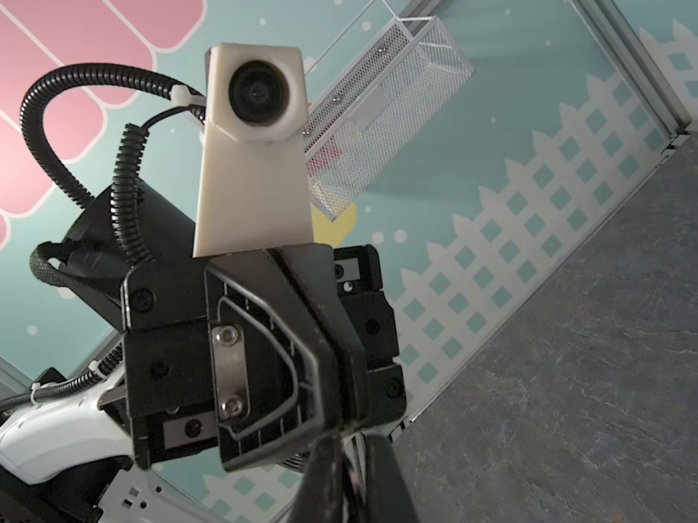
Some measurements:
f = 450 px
### Tell me how much more distant the point at (584, 515) is than the point at (336, 427).
1. 354 millimeters
2. 250 millimeters
1

### distance from camera to the point at (25, 11)?
1. 831 millimeters
2. 581 millimeters
2

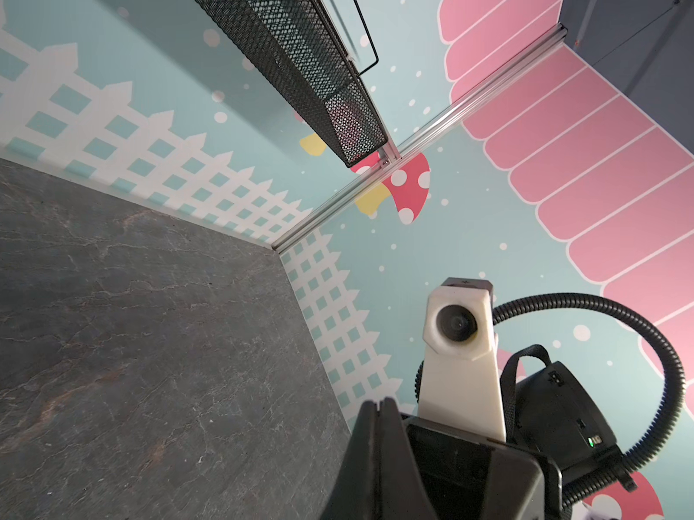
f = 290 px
### Tell me how much more distant the point at (635, 218) is than the point at (65, 365).
1. 211 millimeters
2. 352 millimeters
1

### distance from camera to the point at (60, 437)?
1. 211 millimeters
2. 143 millimeters
3. 310 millimeters
3

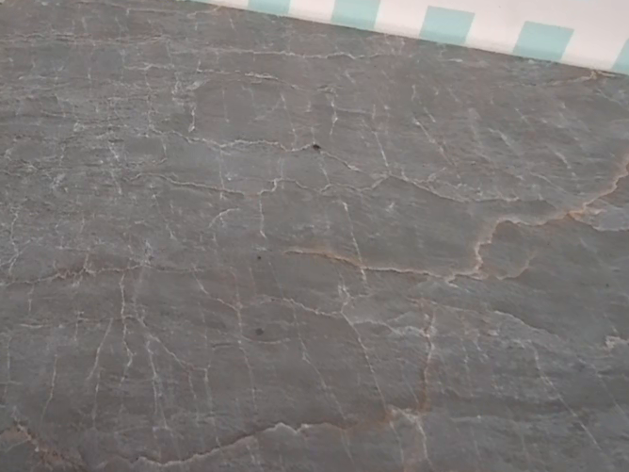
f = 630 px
### distance from camera to the point at (521, 360)?
1. 430 millimeters
2. 272 millimeters
2

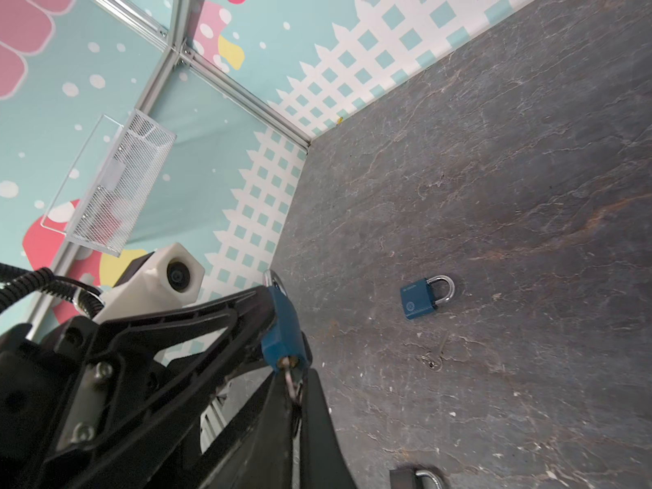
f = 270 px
### distance from camera to the point at (210, 311)?
1. 104 millimeters
2. 211 millimeters
1

